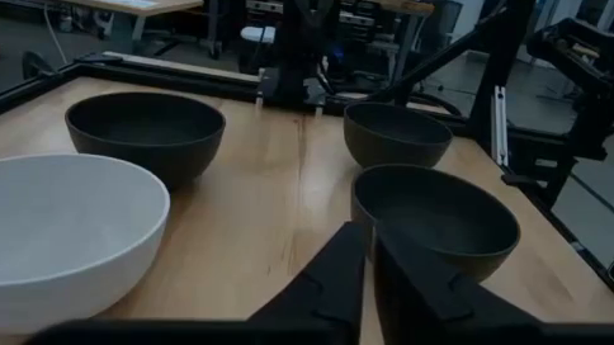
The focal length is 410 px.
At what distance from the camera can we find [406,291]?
7.4 cm

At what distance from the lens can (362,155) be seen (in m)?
0.519

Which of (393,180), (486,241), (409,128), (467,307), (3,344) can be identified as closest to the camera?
(467,307)

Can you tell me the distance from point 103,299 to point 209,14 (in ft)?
14.142

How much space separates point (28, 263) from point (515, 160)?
77.2cm

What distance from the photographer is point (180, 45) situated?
14.561 ft

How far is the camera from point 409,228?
1.376 ft

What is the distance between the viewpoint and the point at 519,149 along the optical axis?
0.768 meters

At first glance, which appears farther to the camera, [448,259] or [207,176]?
[207,176]

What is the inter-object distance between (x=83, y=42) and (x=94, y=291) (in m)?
4.012

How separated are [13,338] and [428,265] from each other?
295 mm

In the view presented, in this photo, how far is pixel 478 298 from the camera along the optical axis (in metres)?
0.064

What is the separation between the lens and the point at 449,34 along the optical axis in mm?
3870

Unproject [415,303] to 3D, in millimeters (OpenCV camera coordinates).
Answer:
(19, 23, 70)

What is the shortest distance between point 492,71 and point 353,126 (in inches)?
14.23

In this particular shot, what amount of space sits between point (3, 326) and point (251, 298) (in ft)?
0.513

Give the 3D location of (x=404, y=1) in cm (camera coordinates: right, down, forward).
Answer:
(54.2, -95.0, 224.9)

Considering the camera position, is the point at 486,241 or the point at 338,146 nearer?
the point at 486,241

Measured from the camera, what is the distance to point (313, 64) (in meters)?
0.732

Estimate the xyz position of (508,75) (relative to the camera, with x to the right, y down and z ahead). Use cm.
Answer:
(35.9, -17.3, 70.8)

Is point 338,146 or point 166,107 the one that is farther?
point 338,146

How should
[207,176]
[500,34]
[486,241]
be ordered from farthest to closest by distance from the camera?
[500,34]
[207,176]
[486,241]

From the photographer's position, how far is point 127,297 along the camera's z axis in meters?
0.311
